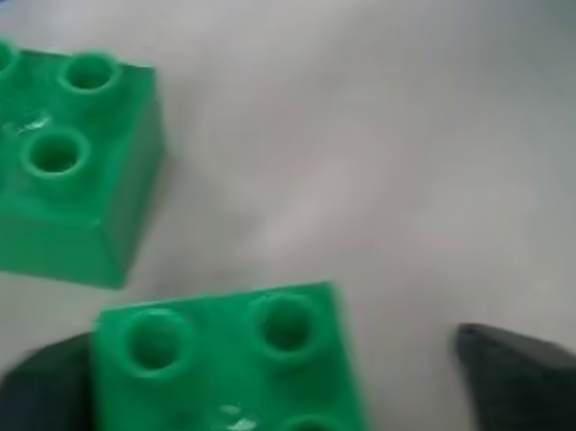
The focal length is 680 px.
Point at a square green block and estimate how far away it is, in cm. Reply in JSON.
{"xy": [30, 173], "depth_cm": 9.8}
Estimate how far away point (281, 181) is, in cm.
12.5
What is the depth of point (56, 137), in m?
0.101
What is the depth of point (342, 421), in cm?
8.4
